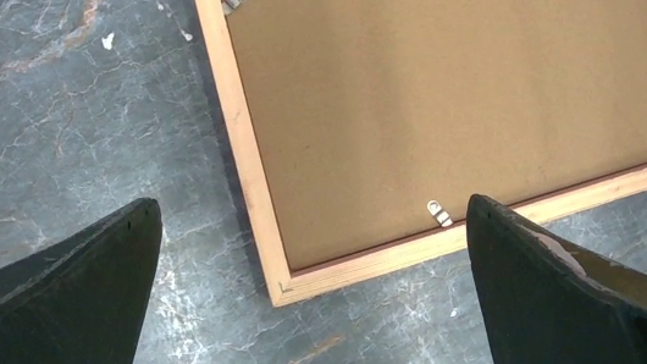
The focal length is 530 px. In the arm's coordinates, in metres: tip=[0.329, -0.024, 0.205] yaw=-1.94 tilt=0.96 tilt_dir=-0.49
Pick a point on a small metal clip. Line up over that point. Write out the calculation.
Small metal clip: at (437, 211)
Going straight down, the gripper lands at: (265, 193)
Offset right in the picture: about 0.116 m
Offset up in the picture: about -0.014 m
Picture right, in the arm's axes = (cos(yaw), sin(yaw)) = (cos(-1.94), sin(-1.94)) = (-0.361, -0.933)
Picture up, in the arm's axes = (-sin(yaw), cos(yaw)) = (0.933, -0.361)
Move = offset right * picture right + offset up * picture up = 0.116 * (-0.361, -0.933) + (-0.014) * (0.933, -0.361) = (-0.055, -0.103) m
New position = tip + move = (0.329, -0.024) + (-0.055, -0.103) = (0.274, -0.127) m
Length of the move = sqrt((-0.055)^2 + (-0.103)^2) = 0.117 m
Lined up before moving (within 0.02 m)? 0.117 >= 0.02, so no
